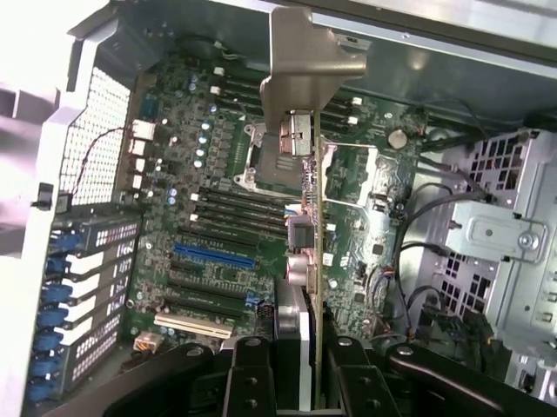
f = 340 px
<question>Is the motherboard at (x=210, y=216) more than 200 mm from where the picture was taken? (yes/no)</question>
<answer>Yes</answer>
<question>Is the point at (x=76, y=154) more than 200 mm from where the picture was taken? (yes/no)</question>
<answer>Yes</answer>
<question>Is the point at (x=416, y=206) more than 900 mm from where the picture was taken? (yes/no)</question>
<answer>No</answer>
<question>Is the point at (x=397, y=244) more than 770 mm from where the picture was taken? (yes/no)</question>
<answer>No</answer>
